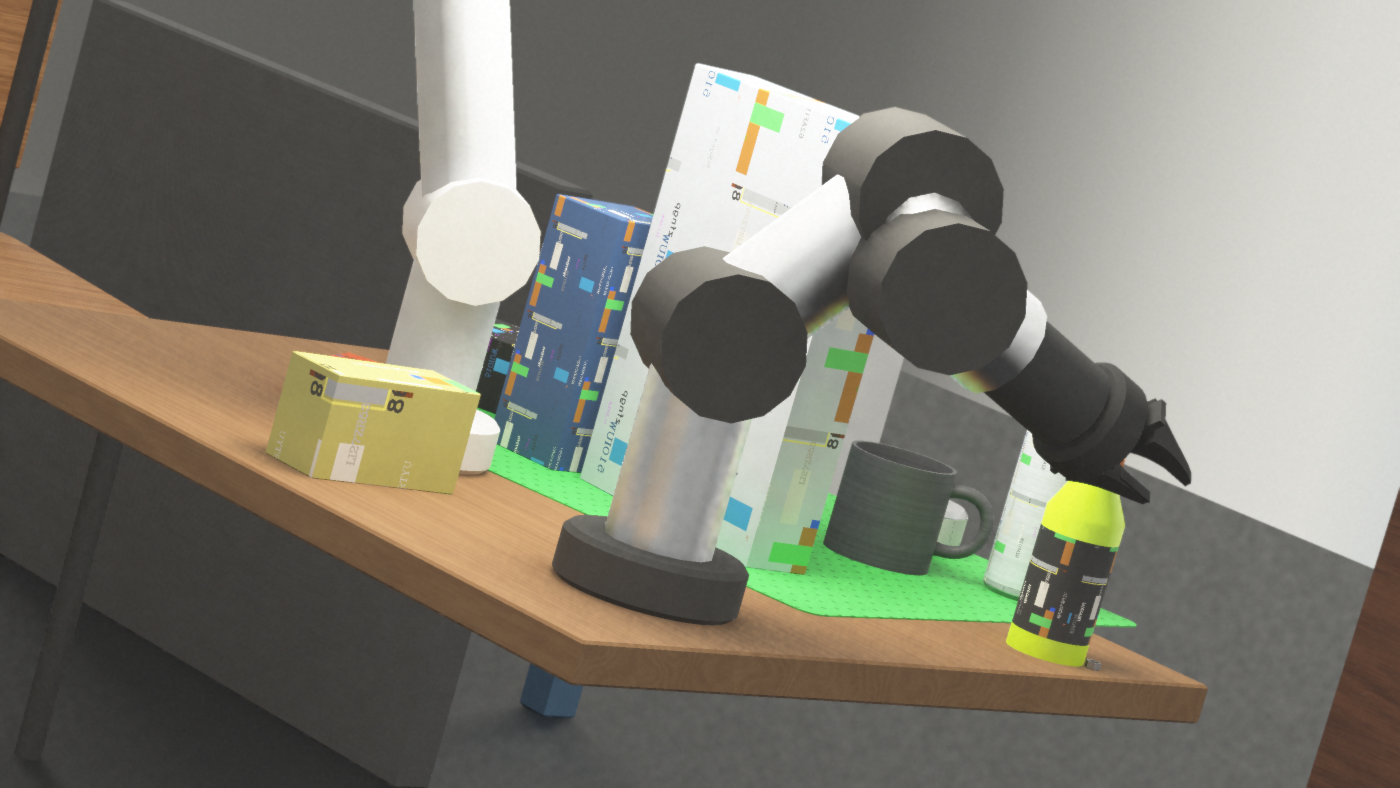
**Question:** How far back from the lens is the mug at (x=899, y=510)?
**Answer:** 10.0 ft

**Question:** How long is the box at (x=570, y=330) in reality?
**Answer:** 0.6 ft

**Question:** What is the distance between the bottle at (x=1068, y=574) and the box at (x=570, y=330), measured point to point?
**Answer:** 1.4 ft

